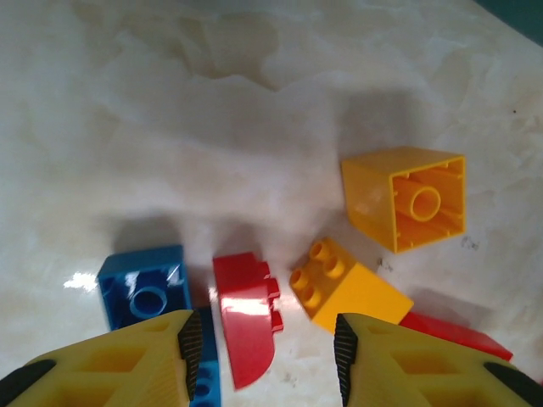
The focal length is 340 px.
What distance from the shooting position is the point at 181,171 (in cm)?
14.1

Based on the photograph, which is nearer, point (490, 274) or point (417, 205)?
point (417, 205)

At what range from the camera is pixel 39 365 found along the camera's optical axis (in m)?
0.062

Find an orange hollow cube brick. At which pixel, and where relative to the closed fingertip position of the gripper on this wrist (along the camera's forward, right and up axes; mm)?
(407, 197), offset (29, 52, 38)

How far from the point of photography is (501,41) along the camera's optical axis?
15.8cm

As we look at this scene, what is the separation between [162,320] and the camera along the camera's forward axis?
8.2 cm

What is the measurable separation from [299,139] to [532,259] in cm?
16.9

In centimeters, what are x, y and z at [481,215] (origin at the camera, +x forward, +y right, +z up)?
(18.3, 12.0, -0.5)

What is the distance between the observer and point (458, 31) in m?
0.152

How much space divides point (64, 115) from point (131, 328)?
91 millimetres

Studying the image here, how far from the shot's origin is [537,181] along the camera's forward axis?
0.611 feet

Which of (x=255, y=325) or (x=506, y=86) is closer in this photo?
(x=255, y=325)

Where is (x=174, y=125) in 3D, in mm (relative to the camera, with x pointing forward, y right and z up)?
(135, -37, 33)

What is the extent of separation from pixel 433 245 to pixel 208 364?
0.434 feet

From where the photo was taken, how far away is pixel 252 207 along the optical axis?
15.2 cm

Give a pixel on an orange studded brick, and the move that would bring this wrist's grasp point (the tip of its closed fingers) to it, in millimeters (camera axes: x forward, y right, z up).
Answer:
(344,288), offset (43, 31, 0)

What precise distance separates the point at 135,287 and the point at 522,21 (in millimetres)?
194

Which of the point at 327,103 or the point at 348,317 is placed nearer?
the point at 348,317

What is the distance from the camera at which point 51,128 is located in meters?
0.125
